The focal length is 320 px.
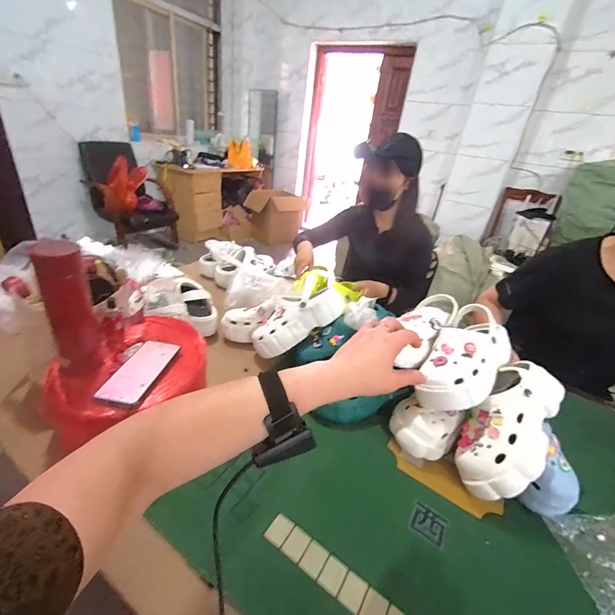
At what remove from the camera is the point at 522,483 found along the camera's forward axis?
0.54 m

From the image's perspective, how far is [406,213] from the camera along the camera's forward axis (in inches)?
50.81

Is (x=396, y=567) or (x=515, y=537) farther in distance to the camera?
(x=515, y=537)

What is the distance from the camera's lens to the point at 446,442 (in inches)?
24.71

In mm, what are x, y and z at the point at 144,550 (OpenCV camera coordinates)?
(-189, 281, 363)

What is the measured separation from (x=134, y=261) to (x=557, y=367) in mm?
1475

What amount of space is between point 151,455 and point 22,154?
2.77 meters

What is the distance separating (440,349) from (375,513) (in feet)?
1.06

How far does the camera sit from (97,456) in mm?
253

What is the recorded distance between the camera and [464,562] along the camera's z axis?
0.49m

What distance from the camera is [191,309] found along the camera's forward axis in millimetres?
861

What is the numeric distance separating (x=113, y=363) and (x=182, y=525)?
0.983 feet

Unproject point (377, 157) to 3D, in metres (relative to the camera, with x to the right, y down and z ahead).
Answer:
(0.267, -0.576, 1.264)

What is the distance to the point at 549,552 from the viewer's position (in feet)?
1.72

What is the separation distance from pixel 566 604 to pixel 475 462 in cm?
20.2

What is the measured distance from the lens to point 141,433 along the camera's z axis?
0.890 ft

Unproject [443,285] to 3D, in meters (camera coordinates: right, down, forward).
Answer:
(1.020, -0.165, 2.459)

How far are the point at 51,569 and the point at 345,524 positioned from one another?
0.45 meters

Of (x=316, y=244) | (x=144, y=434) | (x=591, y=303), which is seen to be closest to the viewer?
(x=144, y=434)

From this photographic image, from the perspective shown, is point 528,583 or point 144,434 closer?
point 144,434

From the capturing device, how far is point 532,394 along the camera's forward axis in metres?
0.60

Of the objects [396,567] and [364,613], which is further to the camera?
[396,567]

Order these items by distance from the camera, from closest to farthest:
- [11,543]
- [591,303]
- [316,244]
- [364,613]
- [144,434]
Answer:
[11,543], [144,434], [364,613], [591,303], [316,244]
